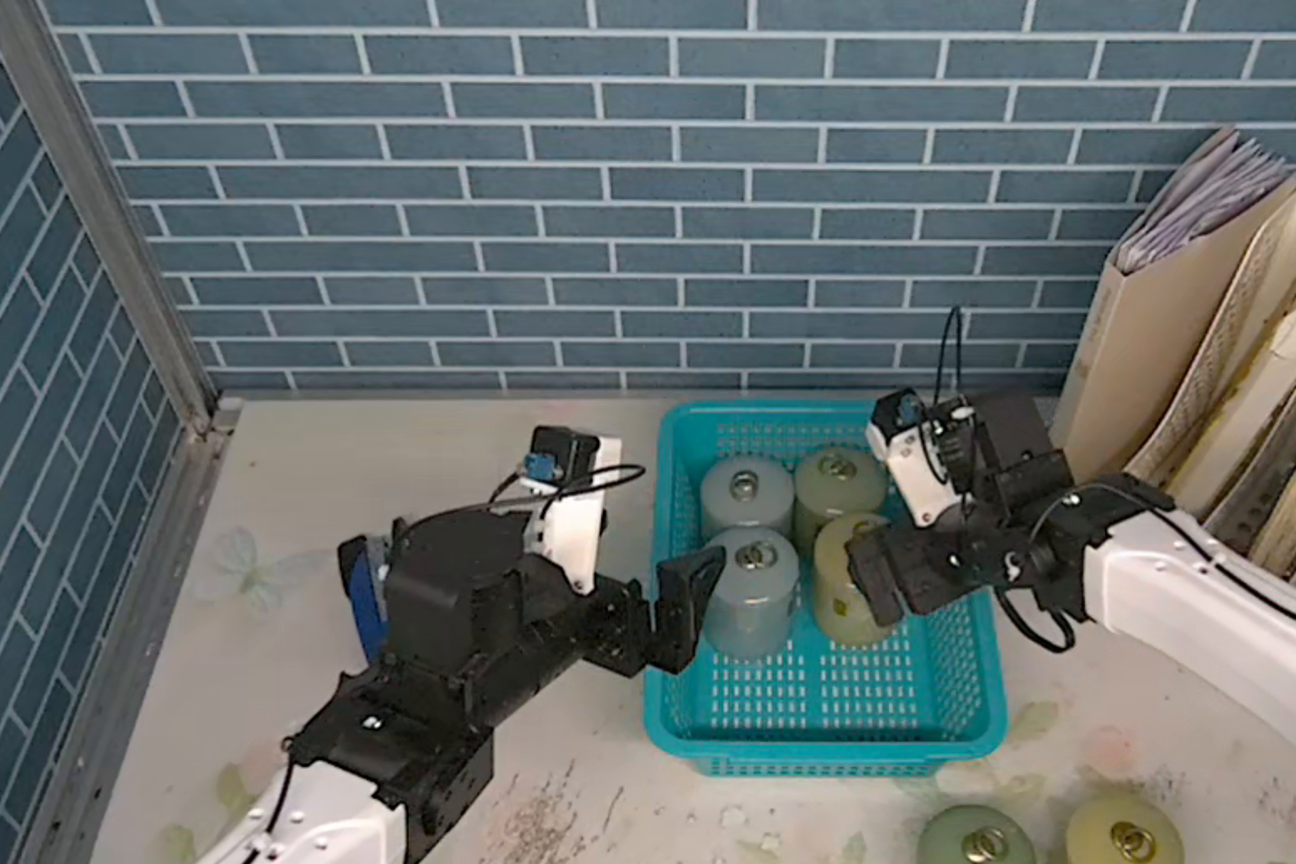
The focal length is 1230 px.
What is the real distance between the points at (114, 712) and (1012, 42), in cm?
92.1
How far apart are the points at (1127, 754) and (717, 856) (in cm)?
34.1
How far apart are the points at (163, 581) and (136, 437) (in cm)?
15.5
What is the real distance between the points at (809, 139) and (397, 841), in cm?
70.1
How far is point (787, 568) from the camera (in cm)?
99.1
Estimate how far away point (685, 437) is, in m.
1.08
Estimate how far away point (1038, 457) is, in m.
0.74
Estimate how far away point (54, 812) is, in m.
1.00
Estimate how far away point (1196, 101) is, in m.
1.03
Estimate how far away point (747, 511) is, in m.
1.04
